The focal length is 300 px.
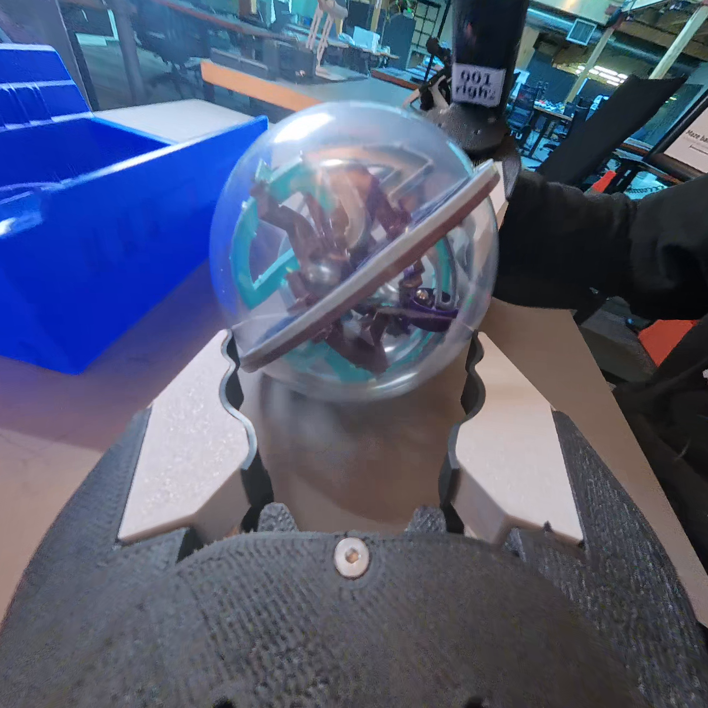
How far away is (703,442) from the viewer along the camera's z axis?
215 mm

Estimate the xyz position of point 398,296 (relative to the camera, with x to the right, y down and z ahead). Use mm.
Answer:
(17, -22, 115)

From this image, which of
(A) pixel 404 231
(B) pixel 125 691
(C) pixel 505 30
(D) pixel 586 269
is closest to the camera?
(B) pixel 125 691

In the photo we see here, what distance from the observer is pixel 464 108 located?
0.248 metres

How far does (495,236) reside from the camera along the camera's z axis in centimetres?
12.4

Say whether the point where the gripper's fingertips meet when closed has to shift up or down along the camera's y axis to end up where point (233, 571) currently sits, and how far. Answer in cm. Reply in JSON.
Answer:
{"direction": "down", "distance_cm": 5.0}

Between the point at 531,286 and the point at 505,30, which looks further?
the point at 531,286

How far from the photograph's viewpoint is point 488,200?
0.124m

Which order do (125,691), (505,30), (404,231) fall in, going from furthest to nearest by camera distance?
(505,30) → (404,231) → (125,691)

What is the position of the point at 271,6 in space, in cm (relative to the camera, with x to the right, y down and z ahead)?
(-113.6, -476.9, 407.6)

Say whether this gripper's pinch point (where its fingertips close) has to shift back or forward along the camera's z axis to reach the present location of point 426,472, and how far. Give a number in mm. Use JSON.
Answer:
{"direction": "forward", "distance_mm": 37}

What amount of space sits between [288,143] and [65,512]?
132 mm

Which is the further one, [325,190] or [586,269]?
[586,269]

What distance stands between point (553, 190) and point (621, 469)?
0.287 m

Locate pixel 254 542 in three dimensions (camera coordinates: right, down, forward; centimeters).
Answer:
(-1.7, 3.3, 5.2)

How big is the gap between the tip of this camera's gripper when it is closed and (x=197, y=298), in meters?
0.164

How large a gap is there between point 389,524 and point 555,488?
0.120 m

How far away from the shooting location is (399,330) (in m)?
0.120

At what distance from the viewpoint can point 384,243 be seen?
109 mm

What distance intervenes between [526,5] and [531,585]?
0.287 metres

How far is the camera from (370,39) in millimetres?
4815

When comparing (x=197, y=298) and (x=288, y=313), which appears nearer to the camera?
(x=288, y=313)

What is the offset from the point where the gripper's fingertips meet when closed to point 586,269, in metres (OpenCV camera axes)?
(0.288, -0.090, 0.215)

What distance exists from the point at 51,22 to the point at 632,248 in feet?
2.174

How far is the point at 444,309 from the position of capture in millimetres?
120

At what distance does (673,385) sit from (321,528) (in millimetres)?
309

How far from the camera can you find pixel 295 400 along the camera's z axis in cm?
20.3
